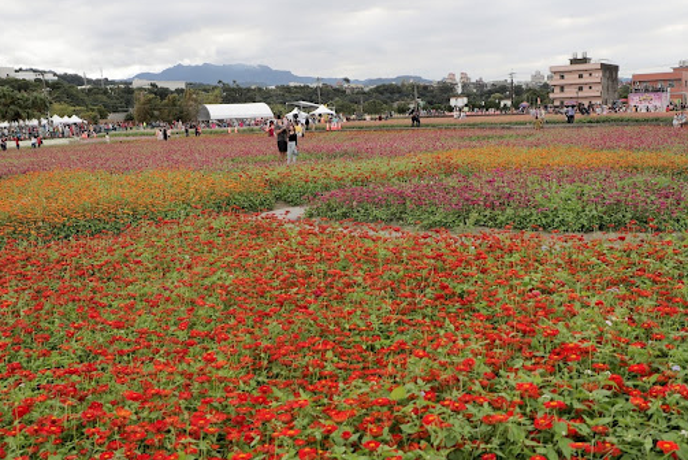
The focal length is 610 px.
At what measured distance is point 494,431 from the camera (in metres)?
3.20

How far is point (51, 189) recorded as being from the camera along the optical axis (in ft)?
43.0

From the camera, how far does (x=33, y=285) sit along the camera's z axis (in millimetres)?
6667

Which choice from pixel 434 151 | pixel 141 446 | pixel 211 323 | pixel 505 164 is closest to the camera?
pixel 141 446

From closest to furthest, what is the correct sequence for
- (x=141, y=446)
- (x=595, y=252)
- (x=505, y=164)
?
(x=141, y=446), (x=595, y=252), (x=505, y=164)

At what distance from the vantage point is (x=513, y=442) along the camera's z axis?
3.10m

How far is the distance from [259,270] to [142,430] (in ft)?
11.6

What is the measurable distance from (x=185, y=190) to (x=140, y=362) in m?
7.74

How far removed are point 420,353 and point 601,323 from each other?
146 centimetres

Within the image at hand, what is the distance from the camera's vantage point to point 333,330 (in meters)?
4.85

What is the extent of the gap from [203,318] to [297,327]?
1025mm

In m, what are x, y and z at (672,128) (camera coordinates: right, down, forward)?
(13.86, -4.30, 25.13)

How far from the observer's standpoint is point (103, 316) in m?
5.53

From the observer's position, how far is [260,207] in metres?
12.2

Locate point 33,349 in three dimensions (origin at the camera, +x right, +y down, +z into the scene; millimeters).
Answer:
(-2504, 966, 5120)

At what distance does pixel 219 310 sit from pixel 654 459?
12.4 feet

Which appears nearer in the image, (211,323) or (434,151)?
(211,323)

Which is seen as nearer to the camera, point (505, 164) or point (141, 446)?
point (141, 446)

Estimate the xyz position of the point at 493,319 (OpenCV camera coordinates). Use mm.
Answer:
(1229, 737, 5008)

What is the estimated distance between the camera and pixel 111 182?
45.4 feet

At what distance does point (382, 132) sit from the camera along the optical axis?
34.0 meters

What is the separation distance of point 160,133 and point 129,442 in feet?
129

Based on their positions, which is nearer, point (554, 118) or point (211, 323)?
point (211, 323)
